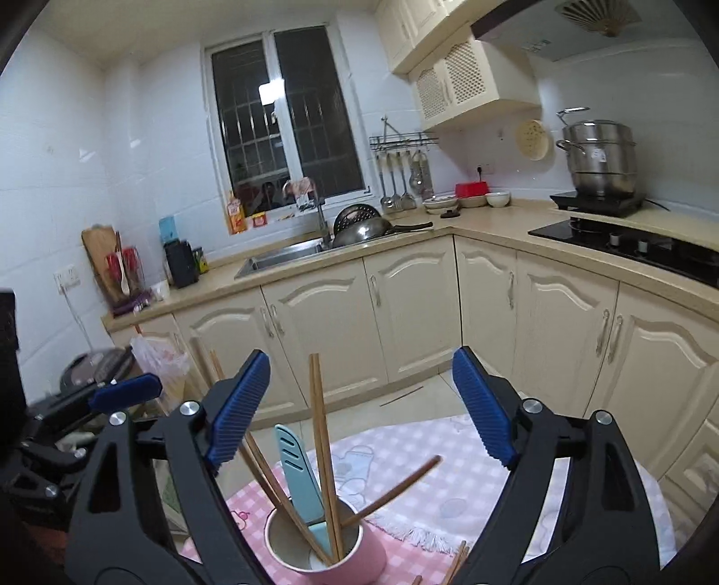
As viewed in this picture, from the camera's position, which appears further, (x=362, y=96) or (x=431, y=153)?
(x=431, y=153)

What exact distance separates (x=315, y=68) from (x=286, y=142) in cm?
57.1

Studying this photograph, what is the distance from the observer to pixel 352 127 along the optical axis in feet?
5.23

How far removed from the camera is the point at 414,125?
1595 mm

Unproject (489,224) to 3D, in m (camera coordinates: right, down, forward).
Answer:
(0.543, -0.225, 1.083)

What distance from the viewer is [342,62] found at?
1.42 m

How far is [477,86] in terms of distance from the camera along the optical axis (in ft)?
3.21

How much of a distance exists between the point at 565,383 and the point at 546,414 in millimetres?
921

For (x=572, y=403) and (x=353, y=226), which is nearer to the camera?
(x=572, y=403)

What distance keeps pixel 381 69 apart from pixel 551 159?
3.898ft

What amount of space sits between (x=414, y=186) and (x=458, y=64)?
834mm

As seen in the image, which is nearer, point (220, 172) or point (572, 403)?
point (572, 403)

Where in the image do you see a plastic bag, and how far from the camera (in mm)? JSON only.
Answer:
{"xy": [157, 360], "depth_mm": 890}

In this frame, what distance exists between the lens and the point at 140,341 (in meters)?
0.90

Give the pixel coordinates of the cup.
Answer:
(360, 558)

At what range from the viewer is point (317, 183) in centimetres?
165.0

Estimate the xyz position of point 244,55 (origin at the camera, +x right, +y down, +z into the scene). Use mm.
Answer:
(-786, -1484, 1285)

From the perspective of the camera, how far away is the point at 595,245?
58.1 cm

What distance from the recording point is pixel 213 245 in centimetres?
147.6
